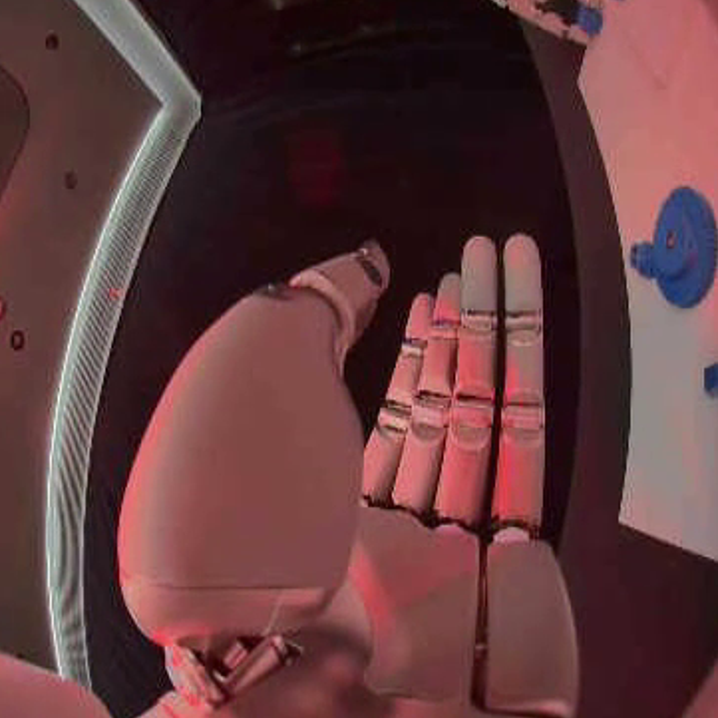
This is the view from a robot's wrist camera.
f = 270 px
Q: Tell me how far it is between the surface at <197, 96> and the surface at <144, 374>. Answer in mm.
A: 1286
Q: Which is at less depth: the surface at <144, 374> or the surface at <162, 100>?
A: surface at <144, 374>
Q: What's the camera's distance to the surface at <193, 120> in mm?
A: 1012
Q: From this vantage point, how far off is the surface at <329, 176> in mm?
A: 621
